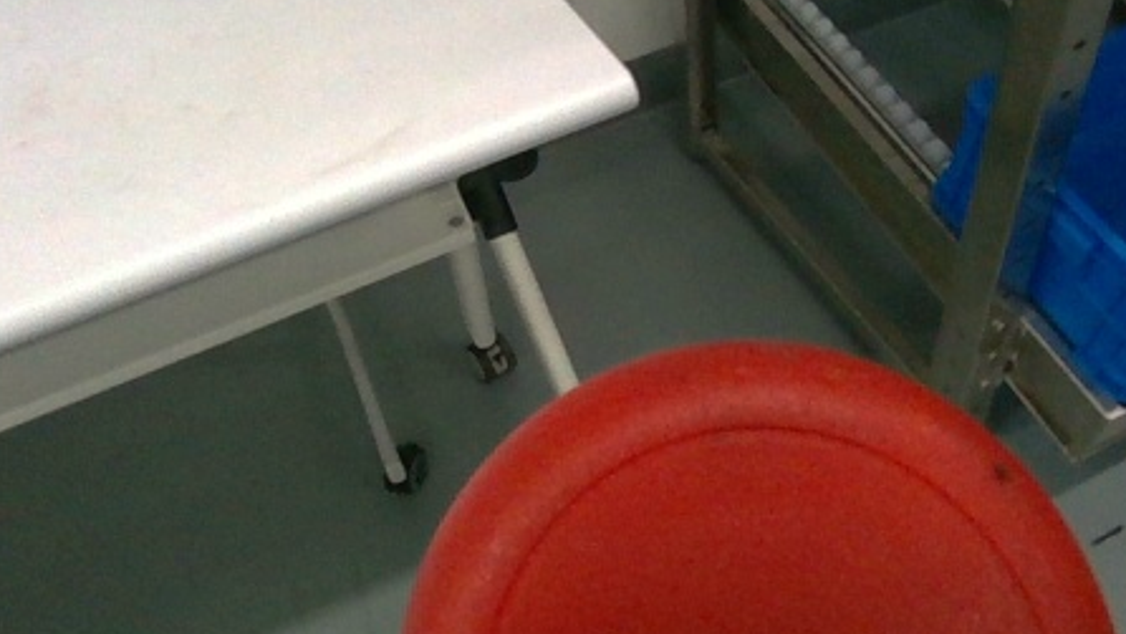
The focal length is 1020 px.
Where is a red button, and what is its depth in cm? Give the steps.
Position in the image: (761, 610)
Edge pixels: (412, 594), (1102, 594)
Size in the image = 1102 - 412 = 690 px
Actual size ≈ 4.9 cm
Distance = focal length × actual size / size in the image = 1020 × 4.9 / 690 = 7.2 cm
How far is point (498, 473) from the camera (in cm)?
7.6
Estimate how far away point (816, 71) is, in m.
1.27
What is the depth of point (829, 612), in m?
0.07
